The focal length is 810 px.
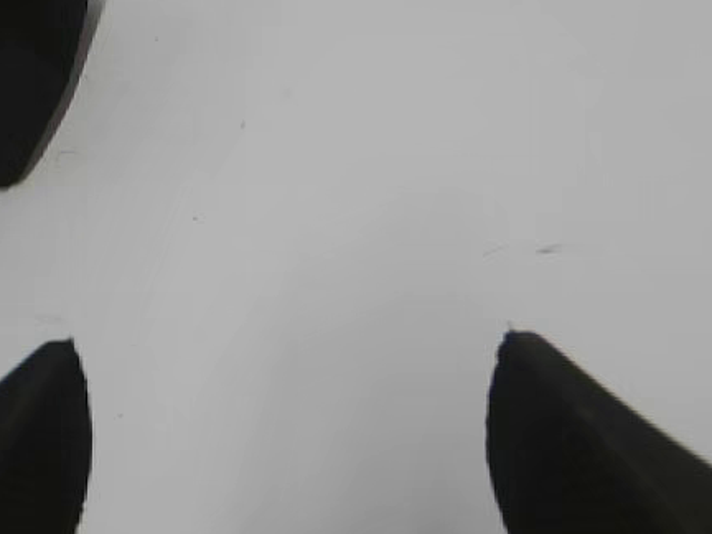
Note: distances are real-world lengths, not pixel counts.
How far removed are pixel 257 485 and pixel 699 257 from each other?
0.24 meters

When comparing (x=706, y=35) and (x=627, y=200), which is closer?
(x=627, y=200)

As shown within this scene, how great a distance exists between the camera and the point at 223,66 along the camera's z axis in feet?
1.47

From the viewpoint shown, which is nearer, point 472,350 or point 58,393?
point 58,393

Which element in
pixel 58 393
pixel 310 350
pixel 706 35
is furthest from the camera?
pixel 706 35

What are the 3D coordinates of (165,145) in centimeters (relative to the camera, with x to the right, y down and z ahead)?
(-10.0, -6.4, 41.7)

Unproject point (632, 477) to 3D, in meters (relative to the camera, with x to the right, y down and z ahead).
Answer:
(0.027, 0.021, 0.084)

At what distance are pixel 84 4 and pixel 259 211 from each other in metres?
0.16

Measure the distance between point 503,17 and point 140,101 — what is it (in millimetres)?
218

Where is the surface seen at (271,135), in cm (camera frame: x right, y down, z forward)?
(-4.5, -7.0, 42.6)

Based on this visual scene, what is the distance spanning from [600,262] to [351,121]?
146mm

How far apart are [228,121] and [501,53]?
163 millimetres

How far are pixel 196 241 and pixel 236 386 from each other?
0.08 meters

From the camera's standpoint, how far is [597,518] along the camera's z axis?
0.294 feet

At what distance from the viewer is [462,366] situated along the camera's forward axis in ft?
1.21

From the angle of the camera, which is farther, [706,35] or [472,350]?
[706,35]

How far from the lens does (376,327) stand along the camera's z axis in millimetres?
374

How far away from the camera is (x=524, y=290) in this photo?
15.35 inches

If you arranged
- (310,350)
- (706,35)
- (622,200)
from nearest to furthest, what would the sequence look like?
1. (310,350)
2. (622,200)
3. (706,35)

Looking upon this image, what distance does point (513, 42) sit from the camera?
47.3cm

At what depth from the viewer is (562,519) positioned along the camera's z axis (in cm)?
10.0

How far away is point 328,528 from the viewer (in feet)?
1.07

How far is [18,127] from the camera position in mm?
385
